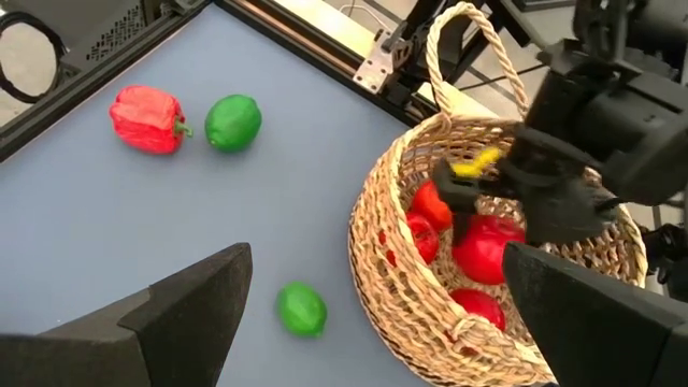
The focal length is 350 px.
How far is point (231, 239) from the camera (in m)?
0.442
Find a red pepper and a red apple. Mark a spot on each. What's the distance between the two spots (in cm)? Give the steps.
Red pepper: at (146, 114), depth ≈ 40.8 cm
Red apple: at (492, 231), depth ≈ 38.4 cm
Difference in the image plane ≈ 42.1 cm
Depth difference = 40.8 - 38.4 = 2.4 cm
Straight-line distance = √(difference in the image plane² + depth difference²) = √(42.1² + 2.4²) = 42.2 cm
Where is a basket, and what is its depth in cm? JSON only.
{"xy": [449, 345], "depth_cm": 31.5}
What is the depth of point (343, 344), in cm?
43.5
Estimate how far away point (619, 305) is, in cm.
6.5
